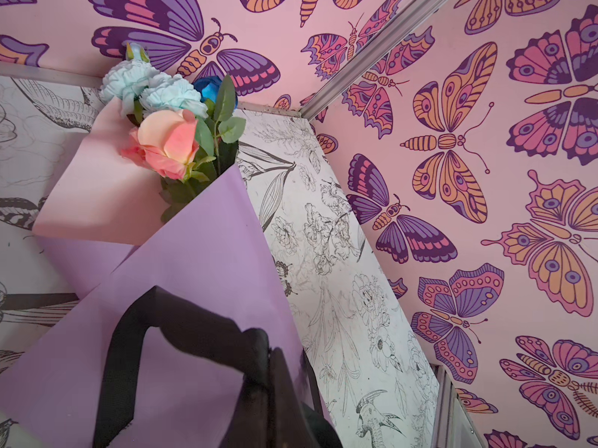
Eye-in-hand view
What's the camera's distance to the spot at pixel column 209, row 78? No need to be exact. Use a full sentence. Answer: The camera sees the spot at pixel column 209, row 78 at a depth of 33 centimetres.
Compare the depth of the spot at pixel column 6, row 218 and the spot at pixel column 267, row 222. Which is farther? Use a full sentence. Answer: Of the spot at pixel column 6, row 218 and the spot at pixel column 267, row 222, the more distant from the viewpoint is the spot at pixel column 267, row 222.
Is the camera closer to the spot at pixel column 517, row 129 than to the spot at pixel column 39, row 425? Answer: no
